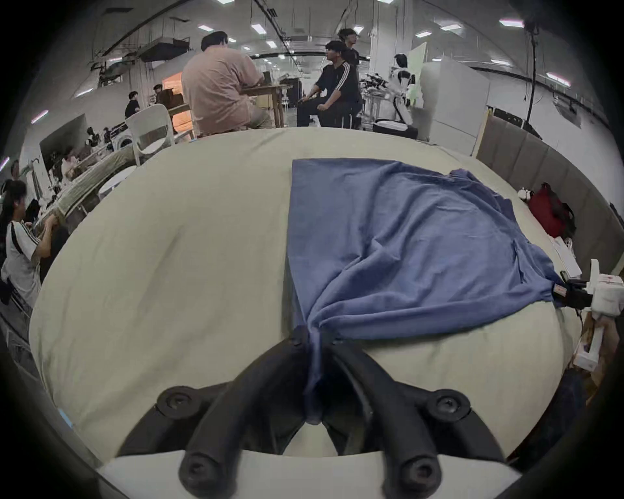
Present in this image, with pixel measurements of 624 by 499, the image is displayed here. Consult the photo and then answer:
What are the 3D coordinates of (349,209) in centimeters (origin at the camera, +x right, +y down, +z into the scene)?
(5.6, -6.2, 27.3)

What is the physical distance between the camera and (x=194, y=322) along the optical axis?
15.3 cm

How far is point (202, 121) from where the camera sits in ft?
3.093

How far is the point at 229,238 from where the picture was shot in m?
0.237

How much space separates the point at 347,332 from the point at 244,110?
4.811 ft

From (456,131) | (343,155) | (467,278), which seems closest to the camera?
(467,278)

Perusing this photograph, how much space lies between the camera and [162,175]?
430 millimetres

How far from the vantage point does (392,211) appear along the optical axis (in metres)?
0.276

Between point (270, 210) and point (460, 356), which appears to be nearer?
point (460, 356)

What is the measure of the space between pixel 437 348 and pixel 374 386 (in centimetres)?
13.8

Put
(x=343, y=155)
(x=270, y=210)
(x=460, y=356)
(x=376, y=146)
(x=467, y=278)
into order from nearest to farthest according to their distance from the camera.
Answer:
1. (x=460, y=356)
2. (x=467, y=278)
3. (x=270, y=210)
4. (x=343, y=155)
5. (x=376, y=146)

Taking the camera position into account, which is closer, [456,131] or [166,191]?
[166,191]

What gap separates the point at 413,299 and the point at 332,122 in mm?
1952

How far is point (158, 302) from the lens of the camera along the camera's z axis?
16.2cm

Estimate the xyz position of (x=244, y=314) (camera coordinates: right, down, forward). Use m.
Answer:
(-0.066, 0.062, 0.165)

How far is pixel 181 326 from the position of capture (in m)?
0.147

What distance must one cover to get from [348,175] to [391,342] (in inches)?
12.43

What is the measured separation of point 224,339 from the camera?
0.146 metres

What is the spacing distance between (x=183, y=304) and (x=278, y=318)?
0.358 ft

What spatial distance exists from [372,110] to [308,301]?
4282 millimetres

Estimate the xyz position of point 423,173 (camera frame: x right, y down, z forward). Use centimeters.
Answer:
(29.4, -20.3, 40.8)

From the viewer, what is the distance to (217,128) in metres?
1.010

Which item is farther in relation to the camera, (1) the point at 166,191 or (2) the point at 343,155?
(2) the point at 343,155
